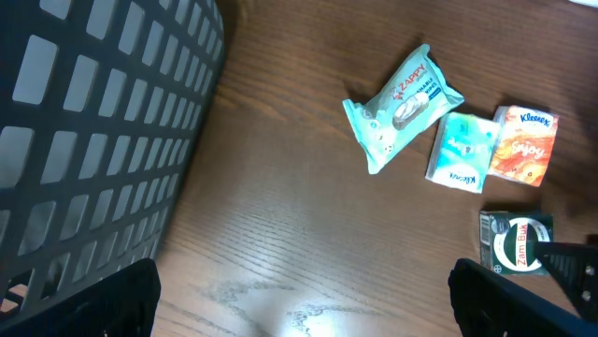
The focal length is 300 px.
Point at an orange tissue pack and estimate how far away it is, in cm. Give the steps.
Location: (526, 143)
Opposite edges: (511, 180), (529, 108)
Apparent size = √((529 - 511)² + (180 - 108)²) = 74 px
True size ≈ 7.2 cm
Depth = focal length × true size / apparent size = 300 × 7.2 / 74 = 29.2 cm
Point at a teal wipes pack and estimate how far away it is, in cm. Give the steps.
Location: (416, 98)
Opposite edges: (357, 139), (444, 77)
Apparent size = √((444 - 357)² + (139 - 77)²) = 107 px
True size ≈ 10.4 cm
Depth = focal length × true size / apparent size = 300 × 10.4 / 107 = 29.2 cm
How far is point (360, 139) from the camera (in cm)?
31.1
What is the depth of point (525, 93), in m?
0.323
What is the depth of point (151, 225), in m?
0.301
